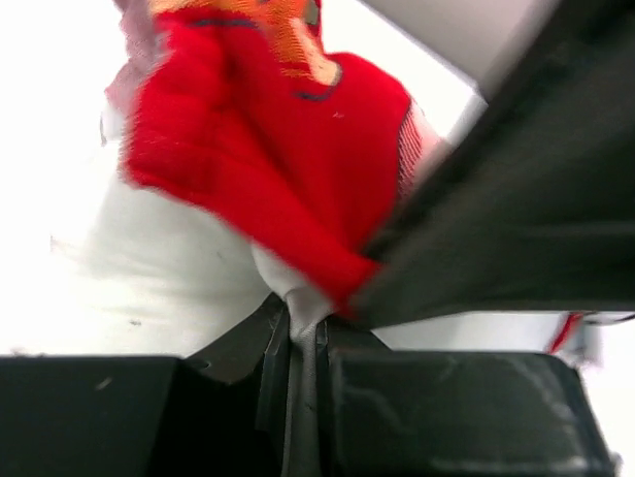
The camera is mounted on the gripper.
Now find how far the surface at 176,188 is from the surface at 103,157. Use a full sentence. The distance separating the surface at 103,157 and the surface at 176,188 is roughly 7.7 in.
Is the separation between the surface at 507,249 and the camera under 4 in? Yes
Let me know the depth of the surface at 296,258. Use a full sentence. Relative to the camera, the surface at 296,258 sits at a depth of 4.0 in.
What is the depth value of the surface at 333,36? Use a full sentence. The distance between the lens and the surface at 333,36 is 18.9 in.
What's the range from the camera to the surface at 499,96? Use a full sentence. Looking through the camera, the surface at 499,96 is about 2.8 in away.
